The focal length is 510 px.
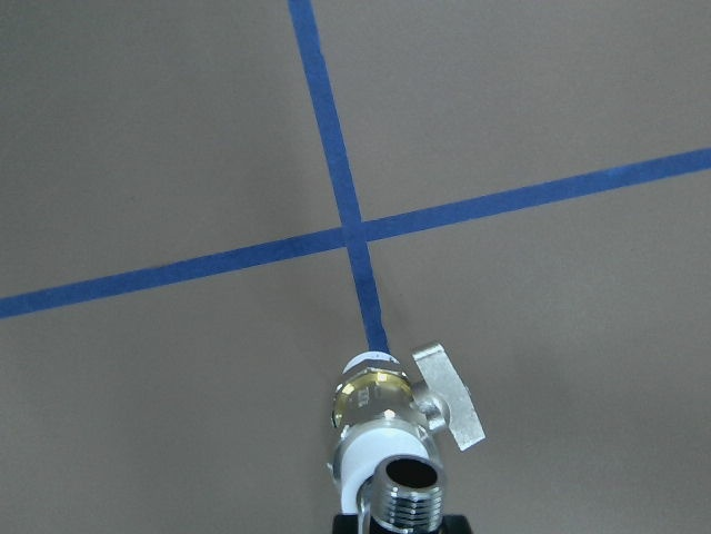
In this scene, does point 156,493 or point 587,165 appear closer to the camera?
point 587,165

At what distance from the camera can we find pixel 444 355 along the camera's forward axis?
0.203 meters

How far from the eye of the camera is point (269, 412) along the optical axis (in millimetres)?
265

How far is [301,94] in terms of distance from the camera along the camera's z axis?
23.3cm

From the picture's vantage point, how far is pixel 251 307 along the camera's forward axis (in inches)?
10.00

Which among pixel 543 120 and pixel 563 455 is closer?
pixel 543 120

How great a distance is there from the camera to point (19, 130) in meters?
0.236

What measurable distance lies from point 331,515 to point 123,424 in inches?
4.74

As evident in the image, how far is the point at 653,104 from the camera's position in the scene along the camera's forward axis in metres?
0.234

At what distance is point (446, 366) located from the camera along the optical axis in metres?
0.203

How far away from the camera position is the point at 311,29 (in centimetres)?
22.8

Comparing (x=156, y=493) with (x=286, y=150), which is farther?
(x=156, y=493)

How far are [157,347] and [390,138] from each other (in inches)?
6.09

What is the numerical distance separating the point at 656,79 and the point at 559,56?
4.6 centimetres

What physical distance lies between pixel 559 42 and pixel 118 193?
21.4 cm

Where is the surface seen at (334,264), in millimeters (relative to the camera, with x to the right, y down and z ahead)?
(-10, 0, 249)

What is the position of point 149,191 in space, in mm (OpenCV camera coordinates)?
(-97, -35, 242)

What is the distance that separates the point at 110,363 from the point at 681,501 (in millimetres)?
310

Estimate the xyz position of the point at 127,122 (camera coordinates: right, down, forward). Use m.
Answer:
(-0.105, -0.065, 0.236)

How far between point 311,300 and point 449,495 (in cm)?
12.9

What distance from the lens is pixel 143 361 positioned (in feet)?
0.851
